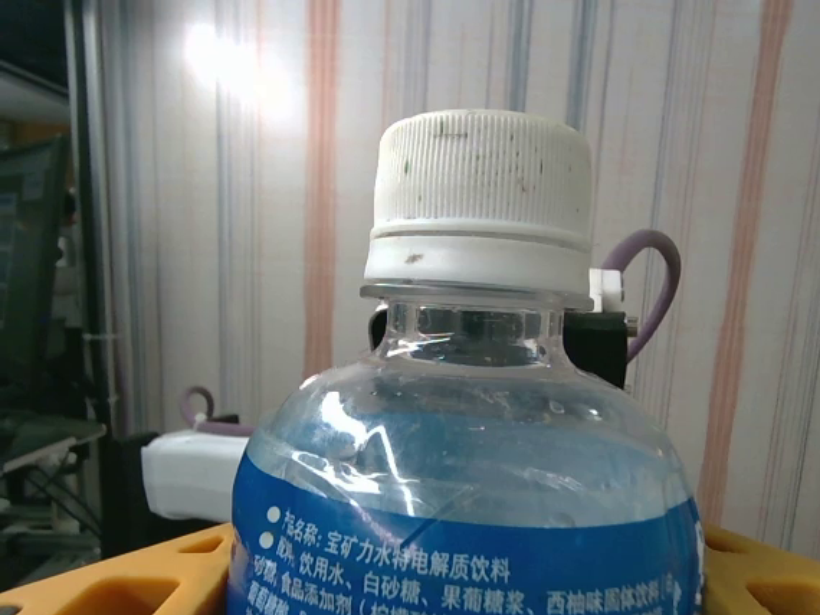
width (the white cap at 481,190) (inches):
1.1
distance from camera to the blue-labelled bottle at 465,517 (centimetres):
5.1
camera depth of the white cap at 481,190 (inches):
2.7
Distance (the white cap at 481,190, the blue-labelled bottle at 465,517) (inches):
1.5
